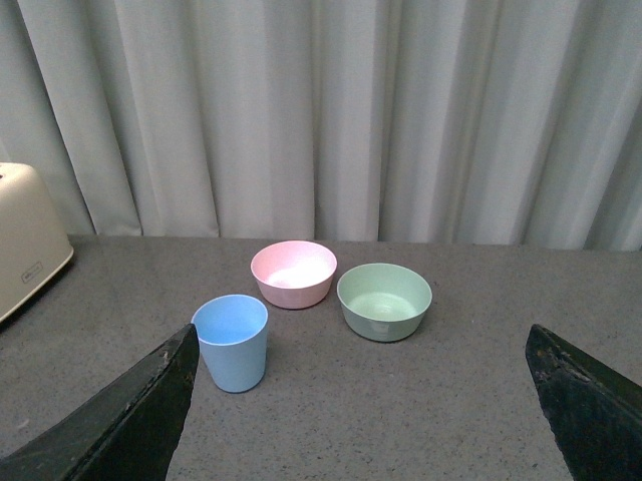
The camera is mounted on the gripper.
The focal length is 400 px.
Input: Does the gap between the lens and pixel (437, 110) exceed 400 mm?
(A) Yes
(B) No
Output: A
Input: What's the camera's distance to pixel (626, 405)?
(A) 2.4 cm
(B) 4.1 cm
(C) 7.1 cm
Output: C
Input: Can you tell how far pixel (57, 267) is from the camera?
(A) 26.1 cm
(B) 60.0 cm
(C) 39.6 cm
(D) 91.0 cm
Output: B
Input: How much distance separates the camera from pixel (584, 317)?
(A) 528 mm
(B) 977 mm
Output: A
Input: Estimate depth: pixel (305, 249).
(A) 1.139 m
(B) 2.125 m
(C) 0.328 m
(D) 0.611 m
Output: D
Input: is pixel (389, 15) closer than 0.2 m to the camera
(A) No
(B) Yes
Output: A
